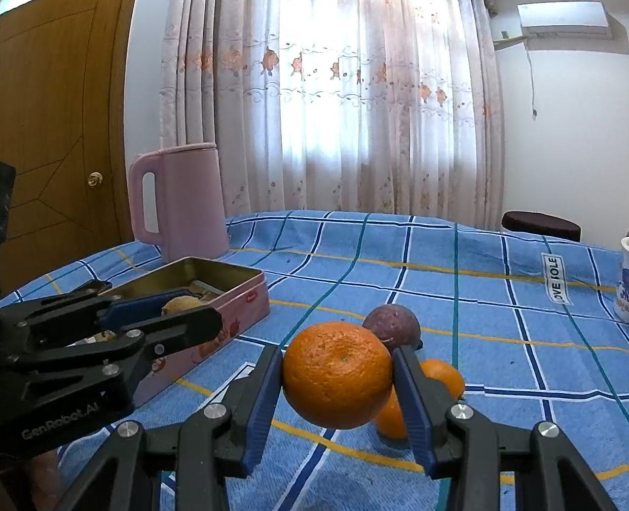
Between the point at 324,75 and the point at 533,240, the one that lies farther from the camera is the point at 324,75.
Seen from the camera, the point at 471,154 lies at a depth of 1.86 meters.
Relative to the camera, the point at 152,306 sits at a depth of 0.15 meters.
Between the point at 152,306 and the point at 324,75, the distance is 1.40 meters.
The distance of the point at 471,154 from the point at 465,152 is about 0.05 meters.
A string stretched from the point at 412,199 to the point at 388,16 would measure 1.10 meters.
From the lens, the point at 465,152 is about 1.86 meters away.
